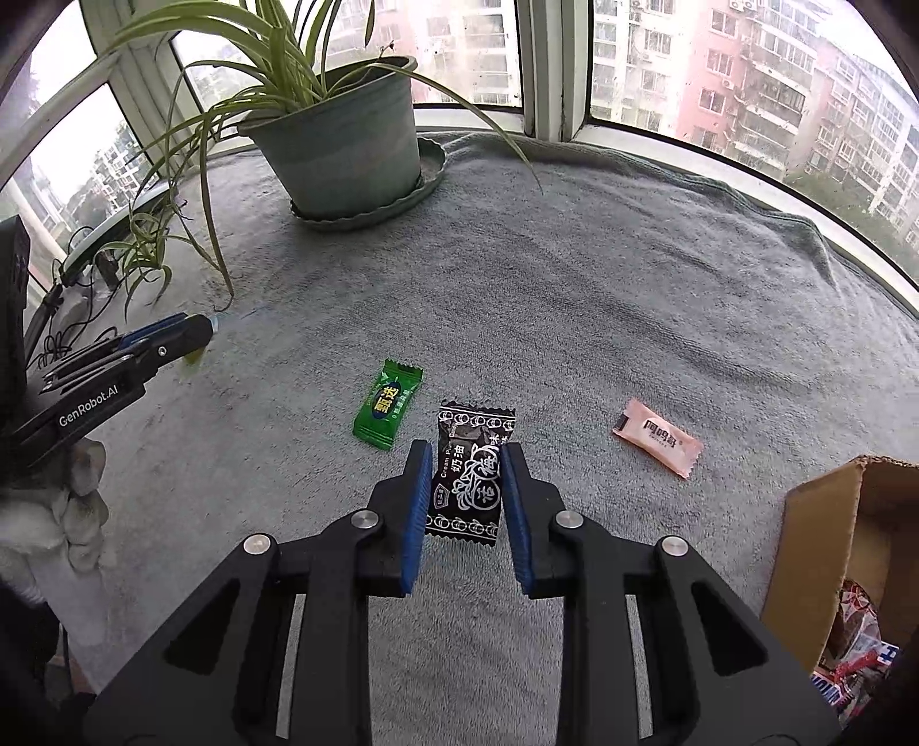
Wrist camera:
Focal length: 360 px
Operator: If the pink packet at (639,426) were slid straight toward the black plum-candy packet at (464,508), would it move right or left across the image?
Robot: Left.
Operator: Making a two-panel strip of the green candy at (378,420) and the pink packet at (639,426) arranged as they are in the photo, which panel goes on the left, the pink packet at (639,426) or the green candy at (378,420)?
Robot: The green candy.
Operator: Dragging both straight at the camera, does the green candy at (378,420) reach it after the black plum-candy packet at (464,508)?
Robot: Yes.
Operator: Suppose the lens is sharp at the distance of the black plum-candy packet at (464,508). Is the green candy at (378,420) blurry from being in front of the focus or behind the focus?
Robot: Behind the focus.
